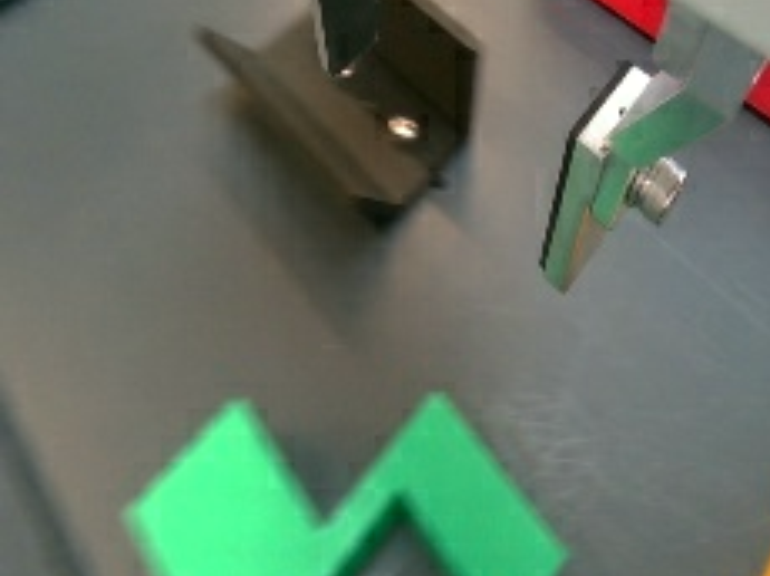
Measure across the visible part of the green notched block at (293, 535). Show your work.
True size ≈ 14.1 cm
Edges: (135, 535), (554, 535)
Size in the image = 554 − 135 = 419 px
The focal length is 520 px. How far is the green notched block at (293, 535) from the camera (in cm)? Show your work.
Distance from the camera = focal length × true size ÷ size in the image = 520 × 14.1 ÷ 419 = 17.5 cm
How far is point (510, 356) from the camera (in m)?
0.234
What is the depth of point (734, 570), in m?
0.198
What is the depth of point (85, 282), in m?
0.249
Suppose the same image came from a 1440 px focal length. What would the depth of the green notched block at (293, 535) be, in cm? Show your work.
Distance from the camera = focal length × true size ÷ size in the image = 1440 × 14.1 ÷ 419 = 48.5 cm
